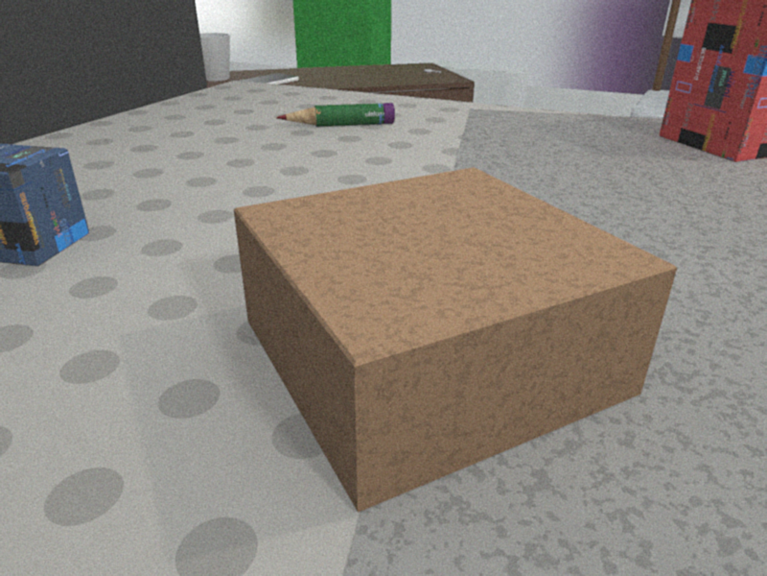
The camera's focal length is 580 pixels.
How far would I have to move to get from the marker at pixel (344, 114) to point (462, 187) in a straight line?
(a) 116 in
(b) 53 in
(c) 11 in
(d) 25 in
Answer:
(c) 11 in
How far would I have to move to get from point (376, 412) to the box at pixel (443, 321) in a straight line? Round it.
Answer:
1 in
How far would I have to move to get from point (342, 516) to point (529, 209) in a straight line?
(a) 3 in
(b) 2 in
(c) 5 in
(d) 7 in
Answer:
(c) 5 in
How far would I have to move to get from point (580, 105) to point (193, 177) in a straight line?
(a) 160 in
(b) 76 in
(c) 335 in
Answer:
(a) 160 in
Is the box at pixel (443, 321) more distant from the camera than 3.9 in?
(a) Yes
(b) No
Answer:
(a) Yes
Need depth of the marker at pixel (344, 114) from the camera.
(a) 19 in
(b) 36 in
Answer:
(a) 19 in
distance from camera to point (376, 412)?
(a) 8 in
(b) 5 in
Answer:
(b) 5 in
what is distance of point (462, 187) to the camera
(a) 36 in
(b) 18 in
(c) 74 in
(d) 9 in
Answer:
(d) 9 in
